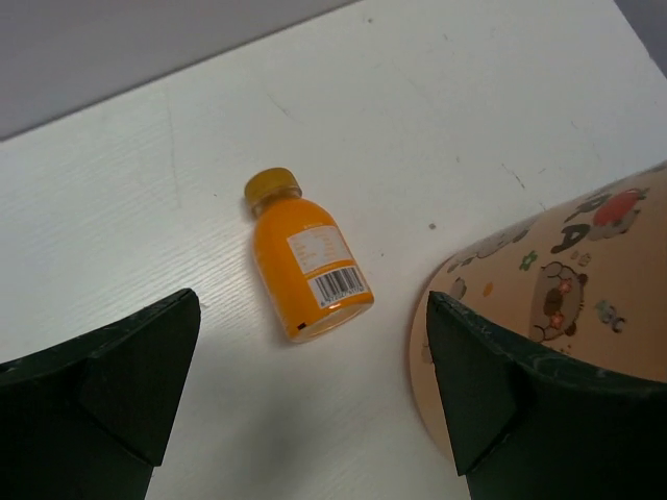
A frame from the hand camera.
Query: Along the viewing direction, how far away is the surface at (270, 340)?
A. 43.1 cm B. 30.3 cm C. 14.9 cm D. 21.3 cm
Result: B
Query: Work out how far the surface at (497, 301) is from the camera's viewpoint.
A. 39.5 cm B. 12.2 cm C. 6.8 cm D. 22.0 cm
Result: D
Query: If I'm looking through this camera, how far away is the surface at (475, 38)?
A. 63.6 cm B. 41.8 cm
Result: B
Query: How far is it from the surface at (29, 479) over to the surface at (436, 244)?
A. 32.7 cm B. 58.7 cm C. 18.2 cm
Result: A
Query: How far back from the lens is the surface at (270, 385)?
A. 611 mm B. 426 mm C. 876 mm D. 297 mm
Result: D
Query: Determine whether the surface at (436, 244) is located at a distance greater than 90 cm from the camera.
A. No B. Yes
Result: A
